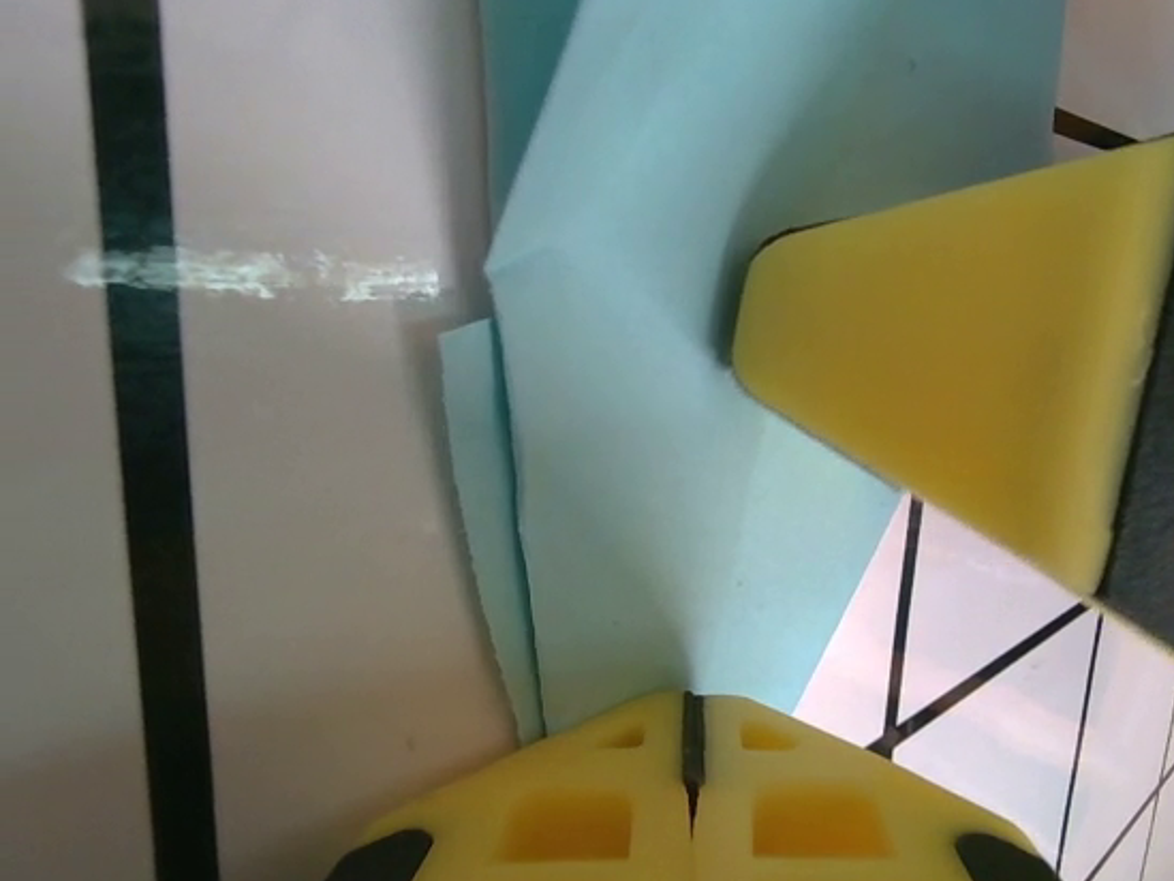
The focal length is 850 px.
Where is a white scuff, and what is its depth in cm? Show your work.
Position in the image: (249, 274)
Opposite edges: (72, 264), (439, 282)
Span in the image = √((439 - 72)² + (282 - 264)²) = 367 px
Real span ≈ 2.4 cm
Depth = focal length × real span / span in the image = 850 × 2.4 / 367 = 5.6 cm
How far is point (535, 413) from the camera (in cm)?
7.4
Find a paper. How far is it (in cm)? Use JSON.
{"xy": [766, 78], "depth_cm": 8.6}
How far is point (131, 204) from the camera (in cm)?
5.1
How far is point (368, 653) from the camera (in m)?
0.068
